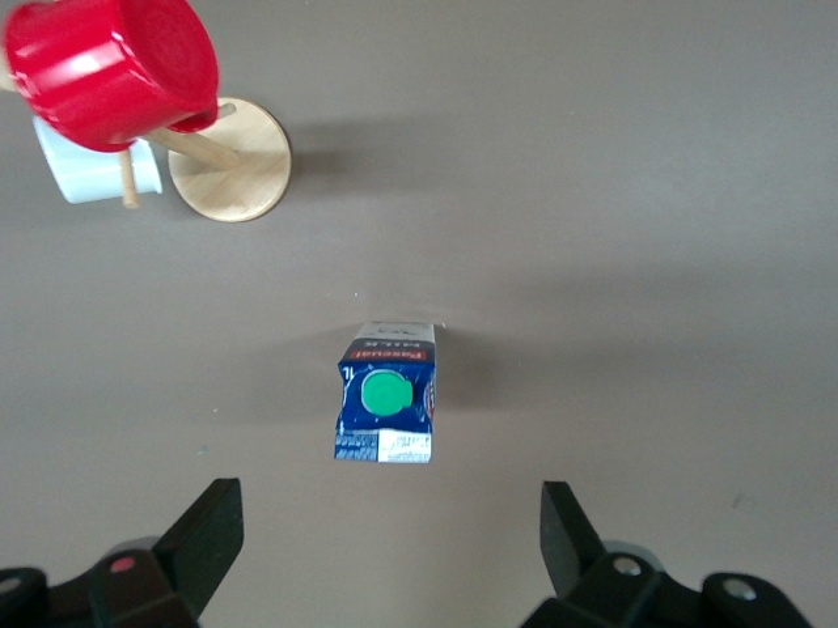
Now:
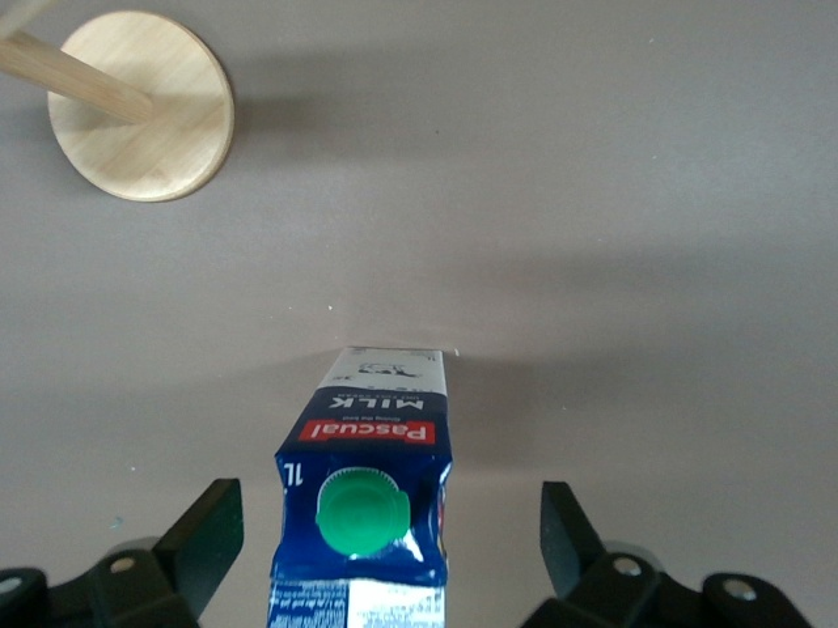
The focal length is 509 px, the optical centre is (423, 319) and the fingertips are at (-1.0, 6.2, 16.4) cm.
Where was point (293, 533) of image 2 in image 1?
[349, 405]
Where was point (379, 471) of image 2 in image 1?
[395, 373]
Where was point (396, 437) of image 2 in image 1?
[404, 357]
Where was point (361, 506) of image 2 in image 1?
[386, 389]
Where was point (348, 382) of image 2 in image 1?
[373, 336]
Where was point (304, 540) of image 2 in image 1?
[354, 410]
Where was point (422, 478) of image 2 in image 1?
[419, 377]
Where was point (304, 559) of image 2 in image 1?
[354, 419]
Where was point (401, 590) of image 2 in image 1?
[407, 436]
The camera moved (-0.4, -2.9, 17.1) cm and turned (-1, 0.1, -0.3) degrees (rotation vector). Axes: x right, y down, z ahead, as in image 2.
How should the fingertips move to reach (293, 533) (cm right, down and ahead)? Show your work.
Same point in image 1: (349, 405)
Lens distortion: small
Without the rotation = (349, 405) rotated by (1, -0.1, 0.3) degrees = (348, 396)
Parallax in y = 396 - 533 = -137 px
Pixels from centre = 396 - 319 = 77 px
Depth = (focal length · move down - pixels from centre · move ahead) / parallax = (509 · (-2.9) - 77 · 17.1) / (-137) = (-1476.1 - 1316.7) / (-137) = -2792.8 / (-137) = 20.4 cm
Right of the camera = (x - centre x) · depth / focal length = (293 - 423) · 20.4 / 509 = -5.2 cm
Down from the camera = (y - centre y) · depth / focal length = (533 - 319) · 20.4 / 509 = 8.6 cm
From the fingertips = (right, down, depth) - fingertips = (-5.2, 8.6, 20.4) - (-1.0, 6.2, 16.4) = (-4.2, 2.4, 4.0) cm
Would the fingertips close on that exact spot? no
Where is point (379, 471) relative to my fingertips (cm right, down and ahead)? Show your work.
Same point in image 1: (395, 373)
Lens distortion: small
Without the rotation = (395, 373) rotated by (1, -0.1, 0.3) degrees = (394, 364)
Parallax in y = 364 - 471 = -107 px
Pixels from centre = 364 - 319 = 45 px
Depth = (focal length · move down - pixels from centre · move ahead) / parallax = (509 · (-2.9) - 45 · 17.1) / (-107) = (-1476.1 - 769.5) / (-107) = -2245.6 / (-107) = 21.0 cm
Right of the camera = (x - centre x) · depth / focal length = (379 - 423) · 21.0 / 509 = -1.8 cm
Down from the camera = (y - centre y) · depth / focal length = (471 - 319) · 21.0 / 509 = 6.3 cm
From the fingertips = (right, down, depth) - fingertips = (-1.8, 6.3, 21.0) - (-1.0, 6.2, 16.4) = (-0.8, 0.1, 4.6) cm
Would the fingertips close on that exact spot? no
